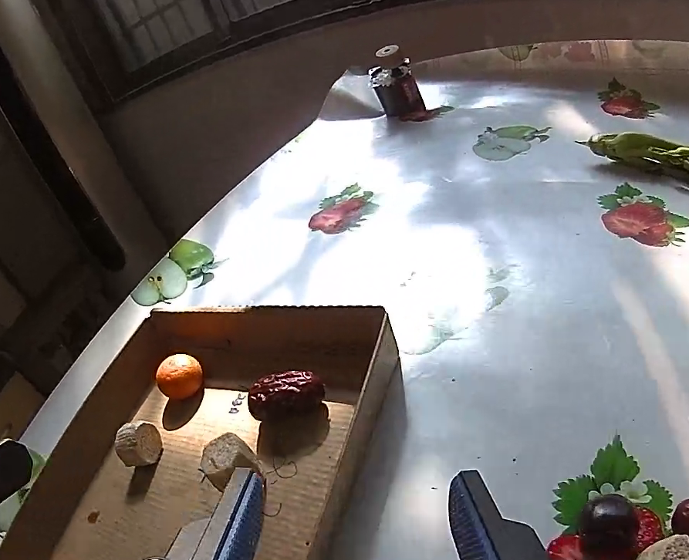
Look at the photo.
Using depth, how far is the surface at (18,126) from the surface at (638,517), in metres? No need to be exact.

2.03 metres

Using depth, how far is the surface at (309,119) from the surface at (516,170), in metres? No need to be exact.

1.19 metres

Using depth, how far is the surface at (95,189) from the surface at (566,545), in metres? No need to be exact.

1.95 metres

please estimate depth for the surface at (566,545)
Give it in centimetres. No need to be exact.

16 centimetres

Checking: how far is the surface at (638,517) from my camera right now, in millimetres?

146 millimetres

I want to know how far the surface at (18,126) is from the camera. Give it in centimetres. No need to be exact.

145 centimetres

